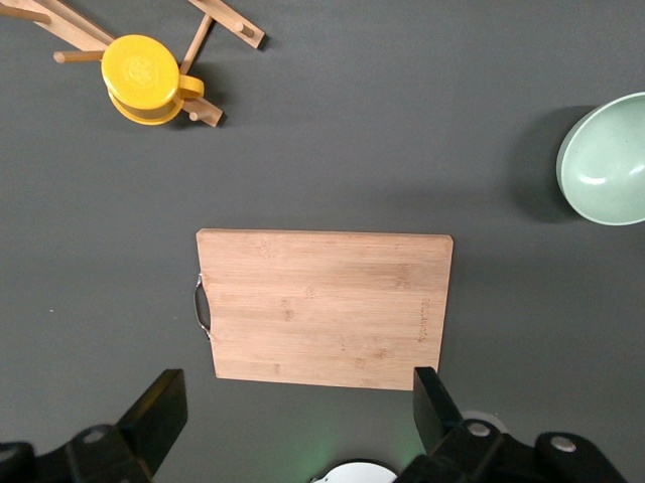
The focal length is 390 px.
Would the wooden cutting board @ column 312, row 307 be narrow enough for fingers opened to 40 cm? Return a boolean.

true

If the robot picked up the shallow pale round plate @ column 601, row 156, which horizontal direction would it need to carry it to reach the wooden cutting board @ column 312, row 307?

left

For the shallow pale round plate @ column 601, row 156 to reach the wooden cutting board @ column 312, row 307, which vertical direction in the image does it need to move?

down

